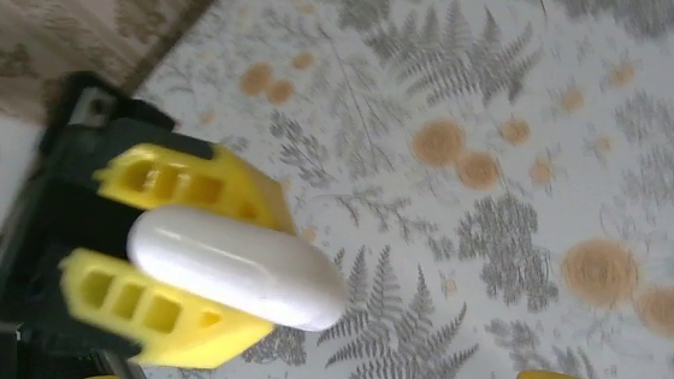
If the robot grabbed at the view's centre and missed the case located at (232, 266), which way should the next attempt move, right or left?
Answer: Left
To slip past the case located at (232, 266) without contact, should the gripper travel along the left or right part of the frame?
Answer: Right
